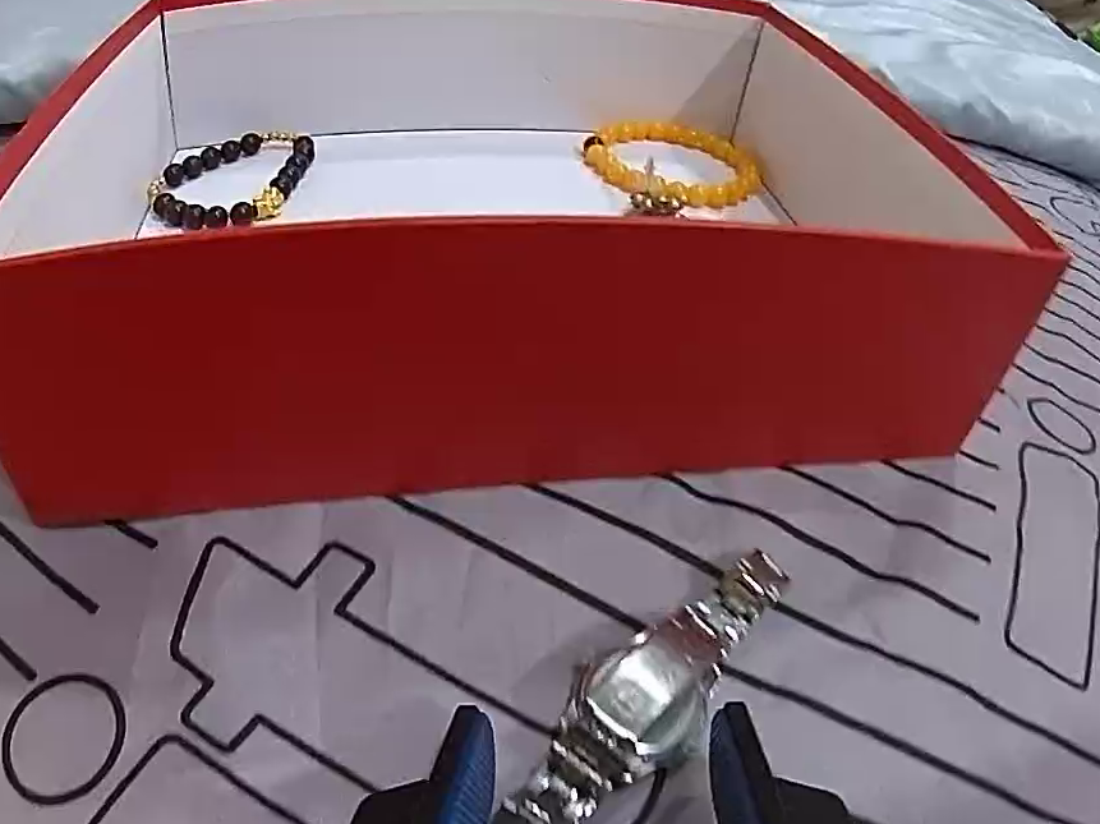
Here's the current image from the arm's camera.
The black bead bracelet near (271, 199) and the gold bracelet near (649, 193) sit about 4.8 in from each other.
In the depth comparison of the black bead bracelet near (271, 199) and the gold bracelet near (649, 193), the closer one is the black bead bracelet.
